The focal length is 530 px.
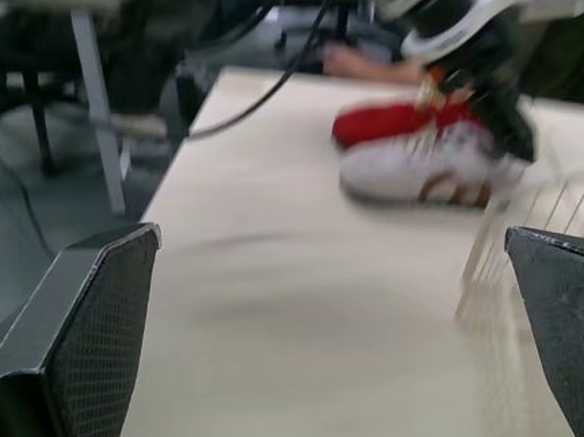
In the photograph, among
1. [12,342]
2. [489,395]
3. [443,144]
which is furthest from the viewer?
[443,144]

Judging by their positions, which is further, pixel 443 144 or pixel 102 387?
pixel 443 144

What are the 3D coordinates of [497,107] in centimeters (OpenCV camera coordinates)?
(14.5, -7.8, 37.1)

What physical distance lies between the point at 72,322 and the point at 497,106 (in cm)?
36.2

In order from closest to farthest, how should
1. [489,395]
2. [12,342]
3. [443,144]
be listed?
1. [12,342]
2. [489,395]
3. [443,144]

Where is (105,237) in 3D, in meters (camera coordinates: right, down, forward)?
(-0.030, 0.003, 0.086)

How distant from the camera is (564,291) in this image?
81 millimetres

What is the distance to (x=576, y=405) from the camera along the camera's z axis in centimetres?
7.6

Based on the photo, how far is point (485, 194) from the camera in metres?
0.453

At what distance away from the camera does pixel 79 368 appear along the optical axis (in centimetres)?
6.6

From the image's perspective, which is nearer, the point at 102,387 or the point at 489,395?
the point at 102,387

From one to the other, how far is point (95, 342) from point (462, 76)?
0.345 metres

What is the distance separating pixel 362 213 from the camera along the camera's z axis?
1.474 feet

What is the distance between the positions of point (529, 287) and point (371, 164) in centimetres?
36.9

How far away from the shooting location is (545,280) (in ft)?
0.286

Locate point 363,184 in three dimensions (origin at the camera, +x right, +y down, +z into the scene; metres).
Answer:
(0.061, -0.029, 0.457)

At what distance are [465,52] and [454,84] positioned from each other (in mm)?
30

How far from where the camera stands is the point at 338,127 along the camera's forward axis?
1.708 ft

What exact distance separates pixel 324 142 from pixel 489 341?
26.9 cm

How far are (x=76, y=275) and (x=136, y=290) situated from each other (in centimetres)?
1.7

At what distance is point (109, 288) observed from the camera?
7.5cm

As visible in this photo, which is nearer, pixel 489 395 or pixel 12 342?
pixel 12 342

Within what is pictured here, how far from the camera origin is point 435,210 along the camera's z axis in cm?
45.3
